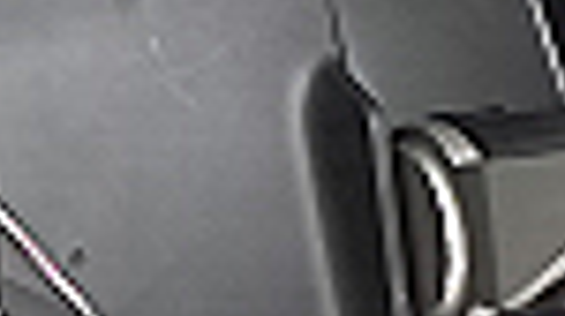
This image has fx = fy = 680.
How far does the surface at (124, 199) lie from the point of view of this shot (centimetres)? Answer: 40.0 centimetres or so.
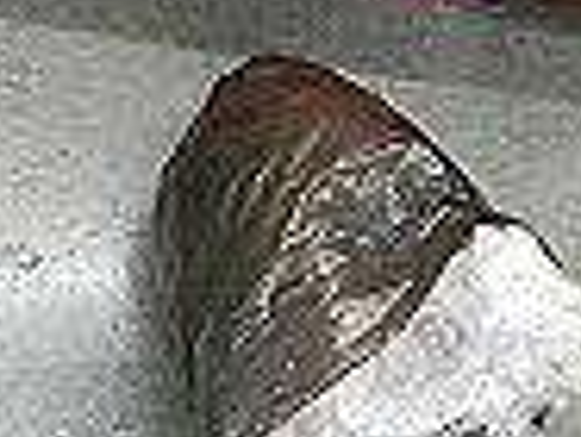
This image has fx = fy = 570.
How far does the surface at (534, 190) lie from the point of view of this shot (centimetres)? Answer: 80.7 centimetres or so.
